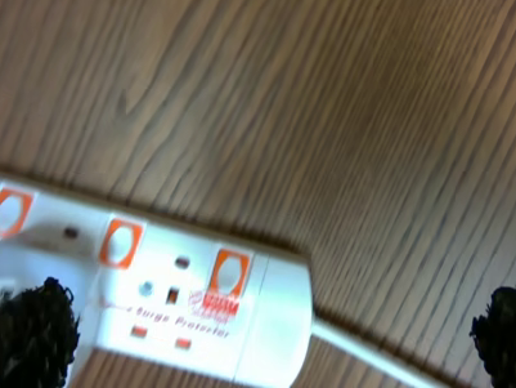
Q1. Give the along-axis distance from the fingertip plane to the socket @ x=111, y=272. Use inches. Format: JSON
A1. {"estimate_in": 3.3}

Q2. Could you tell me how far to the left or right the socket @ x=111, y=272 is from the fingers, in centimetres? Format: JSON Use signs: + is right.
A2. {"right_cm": -8.4}

